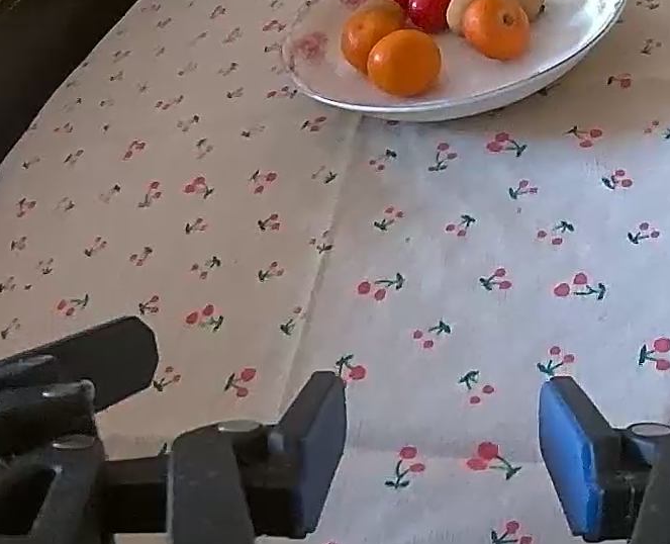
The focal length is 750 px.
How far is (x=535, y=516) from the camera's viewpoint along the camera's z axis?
22.1 cm

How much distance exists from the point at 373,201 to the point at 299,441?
0.24 meters

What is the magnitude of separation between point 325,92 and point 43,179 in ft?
0.64

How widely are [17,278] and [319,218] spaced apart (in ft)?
0.57

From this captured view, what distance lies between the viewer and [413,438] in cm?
25.5

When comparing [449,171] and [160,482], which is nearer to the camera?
[160,482]

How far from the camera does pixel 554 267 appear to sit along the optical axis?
0.917 feet

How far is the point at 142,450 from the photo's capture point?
0.947ft

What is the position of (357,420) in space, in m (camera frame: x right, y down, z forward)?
(0.007, 0.053, 0.267)

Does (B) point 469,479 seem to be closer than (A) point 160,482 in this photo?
No

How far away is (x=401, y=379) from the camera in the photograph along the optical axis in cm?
27.1

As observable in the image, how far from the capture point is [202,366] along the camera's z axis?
30.7 cm

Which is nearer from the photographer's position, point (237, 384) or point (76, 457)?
point (76, 457)

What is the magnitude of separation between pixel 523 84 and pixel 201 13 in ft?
1.01

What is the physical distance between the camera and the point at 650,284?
0.847 feet

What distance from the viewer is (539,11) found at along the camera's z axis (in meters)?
0.37

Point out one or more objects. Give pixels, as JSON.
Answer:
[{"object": "white flowered plate", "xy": [585, 0]}]

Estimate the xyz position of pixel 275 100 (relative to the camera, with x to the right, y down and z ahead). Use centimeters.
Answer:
(-3.4, -9.5, 41.3)
